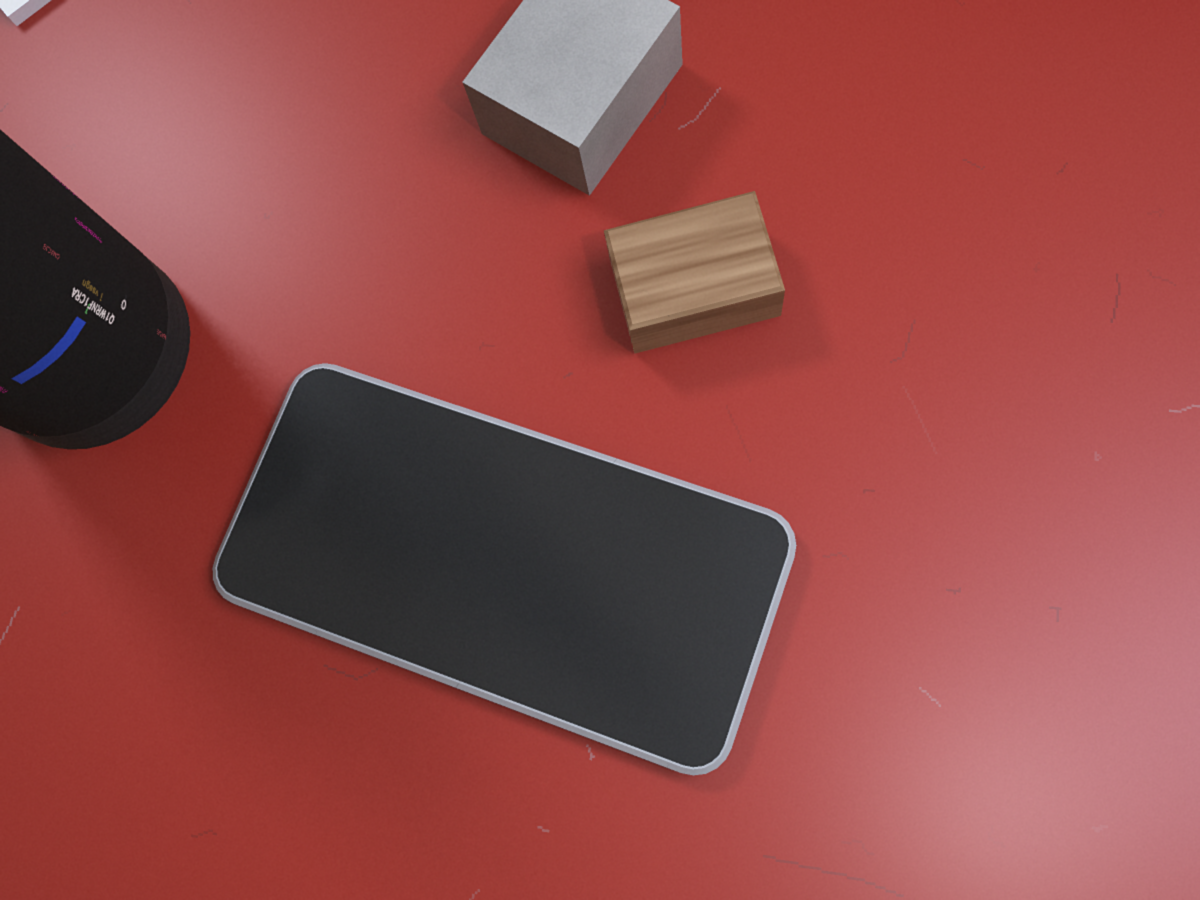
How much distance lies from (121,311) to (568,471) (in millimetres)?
126

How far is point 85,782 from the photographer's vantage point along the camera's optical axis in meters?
0.318

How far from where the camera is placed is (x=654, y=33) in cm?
32.7

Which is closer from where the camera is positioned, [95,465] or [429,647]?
[429,647]

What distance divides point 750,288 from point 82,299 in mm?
172

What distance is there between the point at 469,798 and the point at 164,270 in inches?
7.23

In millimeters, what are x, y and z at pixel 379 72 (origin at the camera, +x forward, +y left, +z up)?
(365, 69, 119)

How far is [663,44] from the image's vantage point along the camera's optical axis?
0.333 meters

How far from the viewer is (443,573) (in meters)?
0.315

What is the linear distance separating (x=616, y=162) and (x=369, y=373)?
9.7 centimetres

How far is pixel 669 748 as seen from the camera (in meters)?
0.298

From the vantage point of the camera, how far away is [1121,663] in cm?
30.0

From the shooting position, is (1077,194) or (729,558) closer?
(729,558)

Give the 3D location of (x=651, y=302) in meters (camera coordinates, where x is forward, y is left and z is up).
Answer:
(0.315, -0.014, 0.040)

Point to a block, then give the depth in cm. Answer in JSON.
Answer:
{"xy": [575, 81], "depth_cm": 32.5}

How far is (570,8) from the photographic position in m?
0.331

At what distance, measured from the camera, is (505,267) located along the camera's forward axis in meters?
0.345

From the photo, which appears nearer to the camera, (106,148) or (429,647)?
(429,647)
